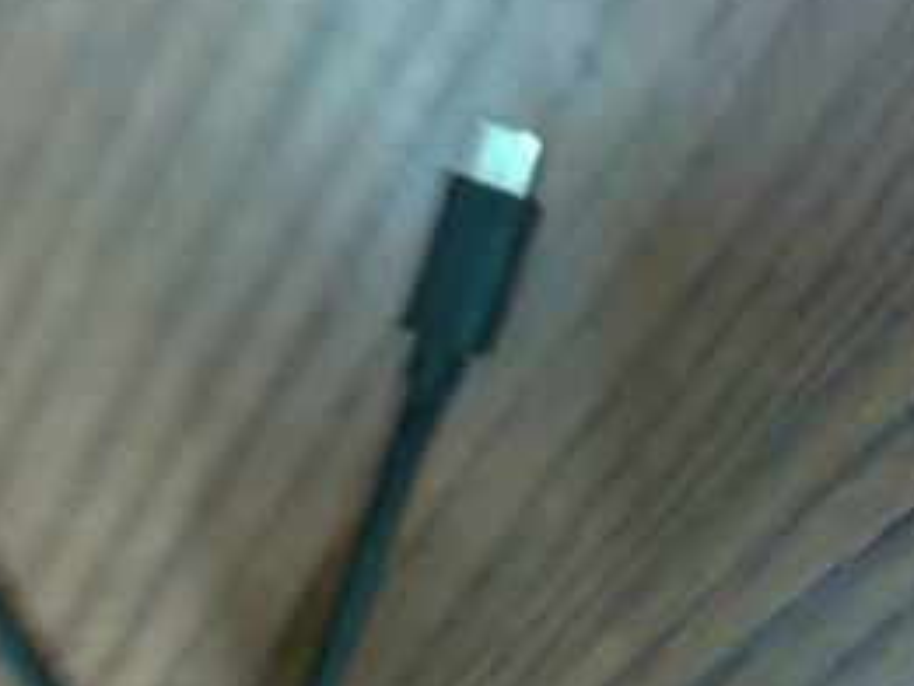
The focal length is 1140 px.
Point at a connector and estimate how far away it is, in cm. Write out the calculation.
Position in the image: (488, 211)
Edge pixels: (443, 357), (515, 130)
Apparent span = sqrt((515 - 443)^2 + (357 - 130)^2) = 238 px
Actual span ≈ 2.9 cm
Distance = focal length * actual span / apparent span = 1140 * 2.9 / 238 = 13.9 cm
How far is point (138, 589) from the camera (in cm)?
16.7
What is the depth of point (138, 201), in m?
0.154
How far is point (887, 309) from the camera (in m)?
0.135
